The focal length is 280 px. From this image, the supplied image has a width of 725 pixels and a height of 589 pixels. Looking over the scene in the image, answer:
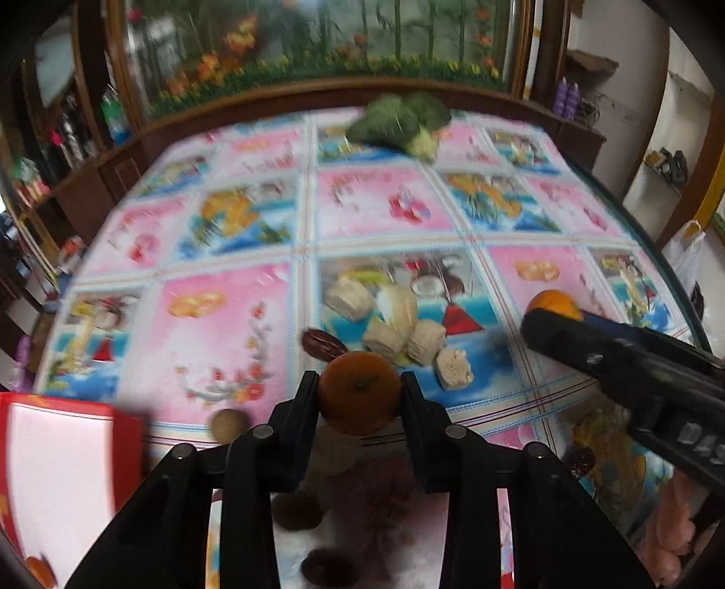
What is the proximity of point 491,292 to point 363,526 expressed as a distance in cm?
18.3

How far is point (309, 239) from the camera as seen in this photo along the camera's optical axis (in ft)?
0.773

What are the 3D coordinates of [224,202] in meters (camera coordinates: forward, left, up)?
(0.281, 0.156, 0.121)

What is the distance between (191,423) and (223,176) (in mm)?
320

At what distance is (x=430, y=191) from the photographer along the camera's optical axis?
28.1 cm

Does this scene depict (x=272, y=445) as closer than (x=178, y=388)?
Yes

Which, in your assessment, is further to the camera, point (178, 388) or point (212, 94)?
point (212, 94)

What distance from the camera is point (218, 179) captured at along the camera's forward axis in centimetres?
31.7

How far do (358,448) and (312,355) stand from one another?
0.061 meters

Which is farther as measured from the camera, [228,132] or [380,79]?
[380,79]

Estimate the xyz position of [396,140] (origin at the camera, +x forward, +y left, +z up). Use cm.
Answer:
(32.1, -4.9, 21.9)

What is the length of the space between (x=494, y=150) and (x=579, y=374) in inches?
15.04

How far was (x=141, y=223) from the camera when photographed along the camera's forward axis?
0.265 metres

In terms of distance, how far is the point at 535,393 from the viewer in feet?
0.499

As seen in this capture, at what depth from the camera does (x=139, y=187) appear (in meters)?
0.320

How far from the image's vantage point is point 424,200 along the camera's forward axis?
0.270 meters

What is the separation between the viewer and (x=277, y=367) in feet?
0.550

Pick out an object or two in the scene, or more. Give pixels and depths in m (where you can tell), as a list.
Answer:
- leafy green vegetable (403, 119): 0.299 m
- small brown round fruit (229, 425): 0.129 m
- dark red date (323, 345): 0.163 m
- red-rimmed white box (55, 472)
